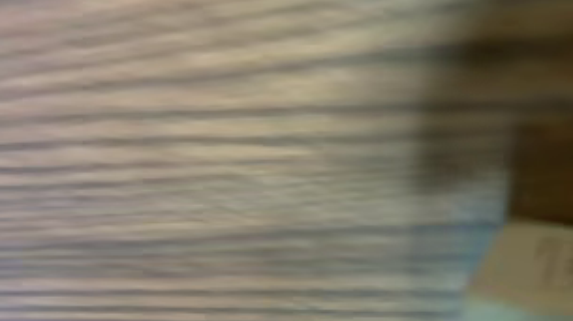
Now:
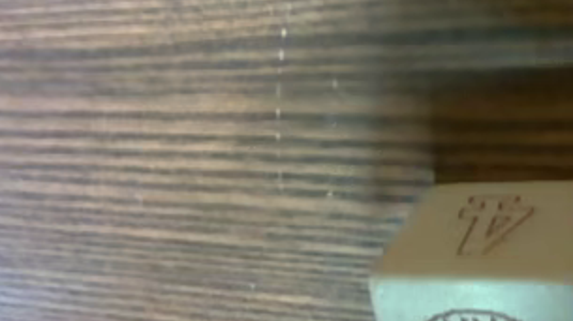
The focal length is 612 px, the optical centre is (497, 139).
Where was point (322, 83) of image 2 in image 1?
[337, 265]
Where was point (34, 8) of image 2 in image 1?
[100, 209]
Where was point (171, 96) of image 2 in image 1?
[212, 277]
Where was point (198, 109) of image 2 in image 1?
[234, 287]
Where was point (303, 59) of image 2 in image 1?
[321, 246]
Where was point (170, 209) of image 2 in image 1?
out of view
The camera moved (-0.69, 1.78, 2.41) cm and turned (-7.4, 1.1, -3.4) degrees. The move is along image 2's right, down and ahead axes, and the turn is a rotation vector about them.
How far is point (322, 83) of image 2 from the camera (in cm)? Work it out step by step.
Same point in image 1: (337, 265)
Lens distortion: small
With the camera's turn undone = (337, 265) rotated by (7.4, -1.1, 3.4) degrees = (322, 175)
Disparity in y = 175 - 83 = 92 px
Pixels from centre = 175 - 139 = 36 px
Depth = (focal length * move down - pixels from centre * move ahead) / disparity = (612 * 1.78 - 36 * 2.41) / 92 = (1089.36 - 86.76) / 92 = 1002.6 / 92 = 10.9 cm
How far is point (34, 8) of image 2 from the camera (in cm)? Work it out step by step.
Same point in image 1: (100, 209)
Lens distortion: too large to triangulate
Estimated depth ≈ 11.6 cm
